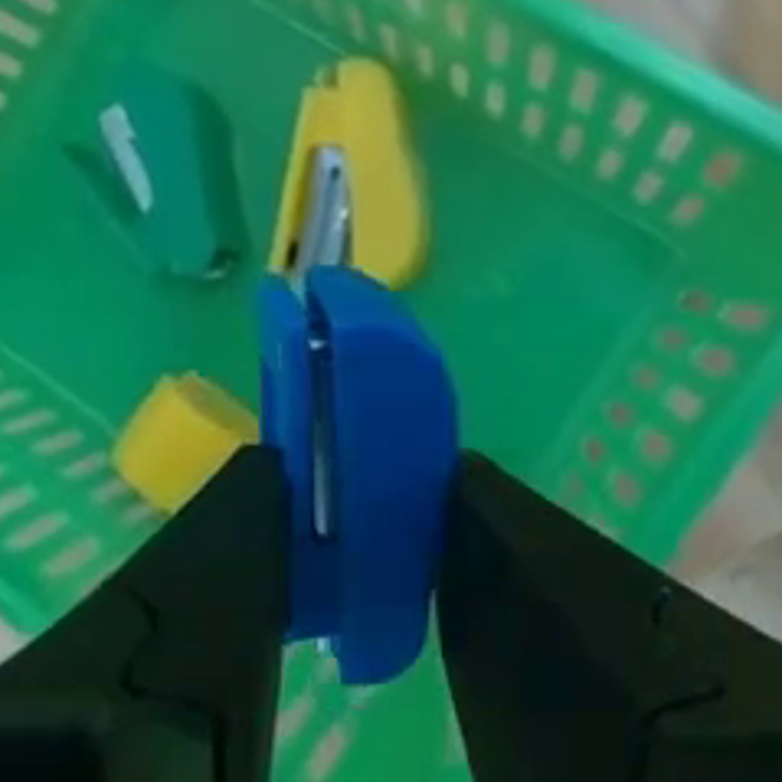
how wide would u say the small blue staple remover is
approx. 1.5 cm
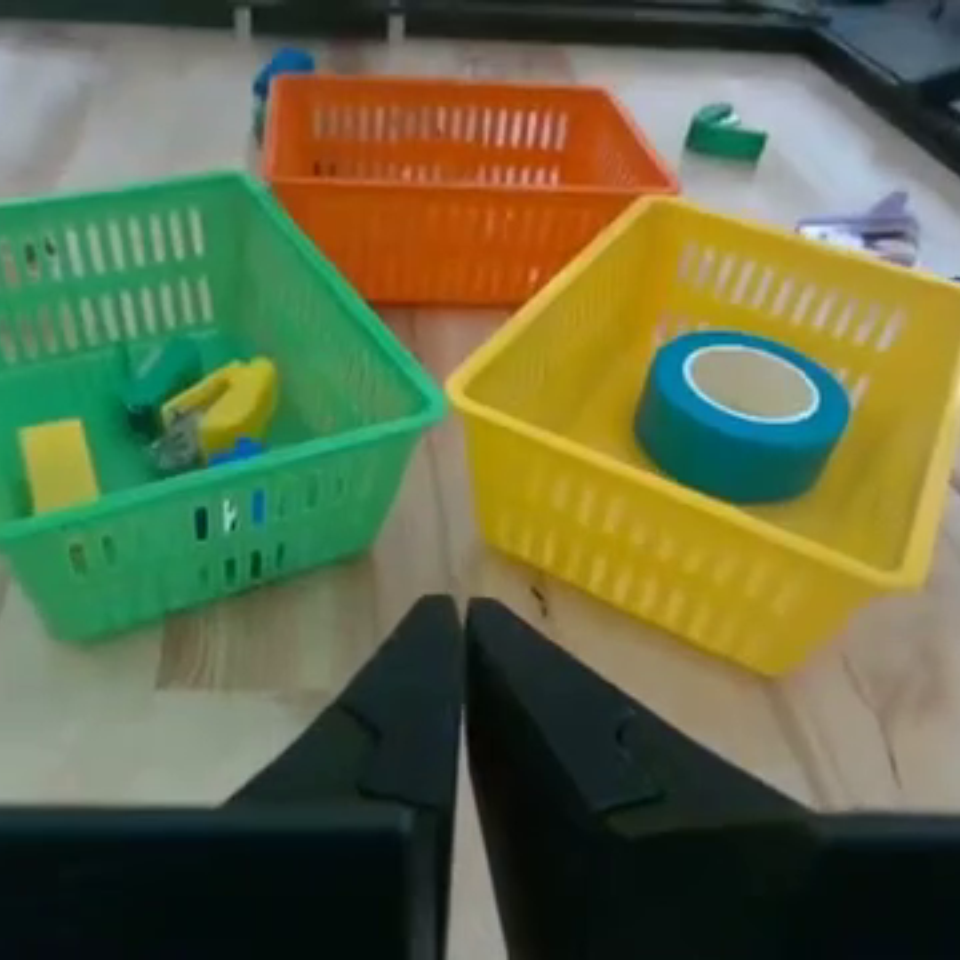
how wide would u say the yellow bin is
approx. 11.3 cm
